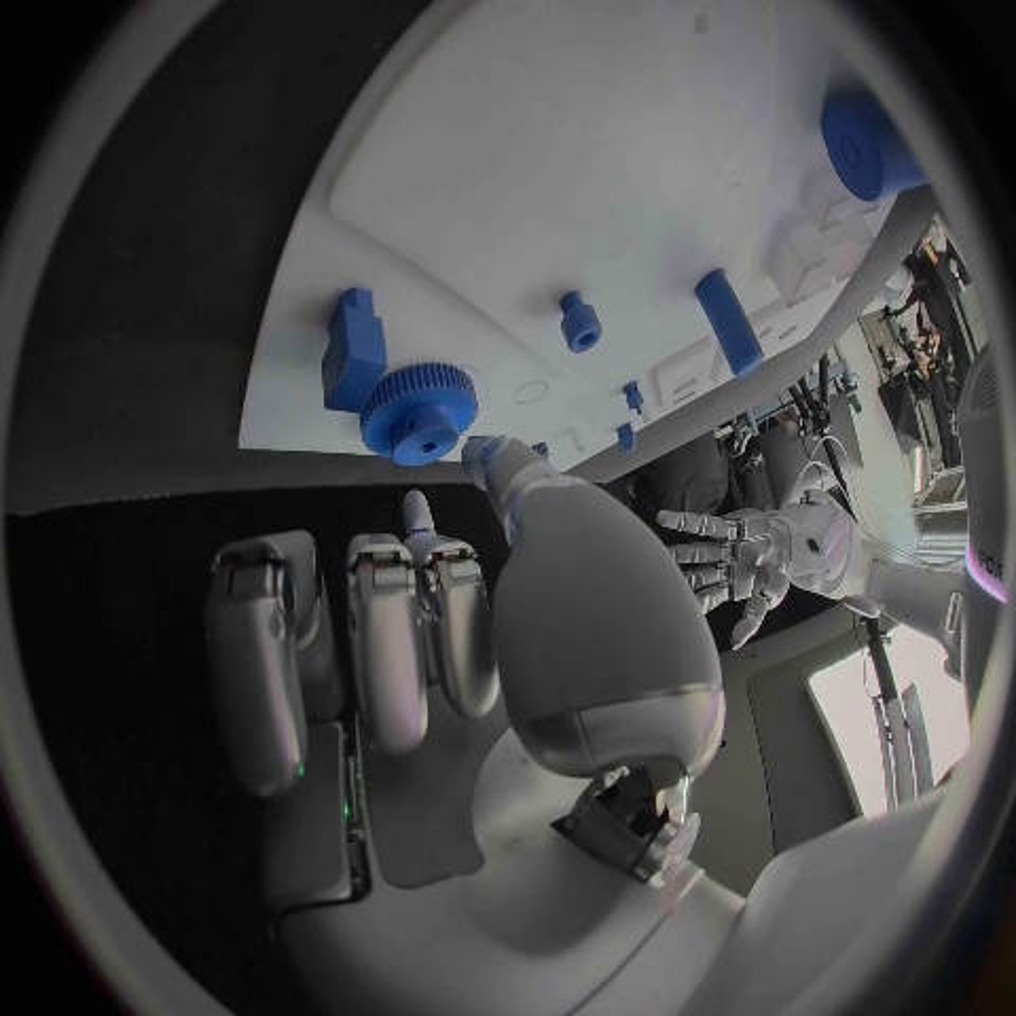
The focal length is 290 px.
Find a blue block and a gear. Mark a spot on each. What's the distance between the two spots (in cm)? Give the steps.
Blue block: at (354, 346), depth ~ 6.4 cm
Gear: at (418, 413), depth ~ 12.1 cm
Gap in the image plane ~ 0.2 cm
Depth gap = 12.1 - 6.4 = 5.7 cm
Total distance = sqrt(gap in the image plane**2 + depth gap**2) = sqrt(0.2**2 + 5.7**2) = 5.7 cm
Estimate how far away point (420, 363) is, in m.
0.111
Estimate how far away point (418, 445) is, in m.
0.135
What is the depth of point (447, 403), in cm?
12.6
